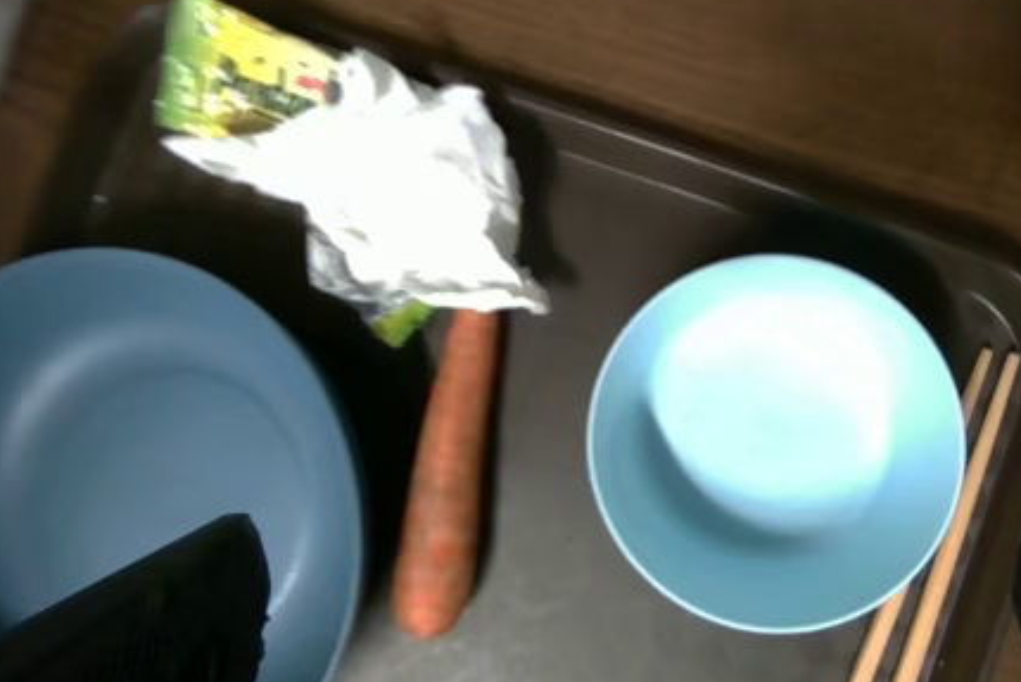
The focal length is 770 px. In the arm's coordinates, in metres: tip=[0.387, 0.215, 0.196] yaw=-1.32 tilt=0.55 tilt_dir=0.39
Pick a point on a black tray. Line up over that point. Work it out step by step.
Black tray: pixel (573, 652)
Going straight down, the gripper lands at: (669, 453)
Offset right in the picture ≈ -0.037 m
Offset up in the picture ≈ -0.077 m
Picture right, in the arm's axes = (cos(yaw), sin(yaw)) = (cos(-1.32), sin(-1.32)) = (0.248, -0.969)
Picture up, in the arm's axes = (-sin(yaw), cos(yaw)) = (0.969, 0.248)
Move = offset right × picture right + offset up × picture up = -0.037 × (0.248, -0.969) + (-0.077) × (0.969, 0.248) = (-0.084, 0.017) m
Goal = tip + move = (0.387, 0.215) + (-0.084, 0.017) = (0.303, 0.232) m
Length of the move = √((-0.084)² + 0.017²) = 0.086 m
Lined up before moving (within 0.02 m)? 0.086 ≥ 0.02, so no
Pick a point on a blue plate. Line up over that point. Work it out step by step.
Blue plate: pixel (779, 445)
Going straight down, the gripper lands at: (669, 453)
Offset right in the picture ≈ 0.040 m
Offset up in the picture ≈ 0.003 m
Picture right, in the arm's axes = (cos(yaw), sin(yaw)) = (cos(-1.32), sin(-1.32)) = (0.248, -0.969)
Picture up, in the arm's axes = (-sin(yaw), cos(yaw)) = (0.969, 0.248)
Move = offset right × picture right + offset up × picture up = 0.040 × (0.248, -0.969) + 0.003 × (0.969, 0.248) = (0.013, -0.038) m
Goal = tip + move = (0.387, 0.215) + (0.013, -0.038) = (0.400, 0.177) m
Length of the move = √(0.013² + (-0.038)²) = 0.040 m
Lined up before moving (within 0.02 m)? 0.040 ≥ 0.02, so no
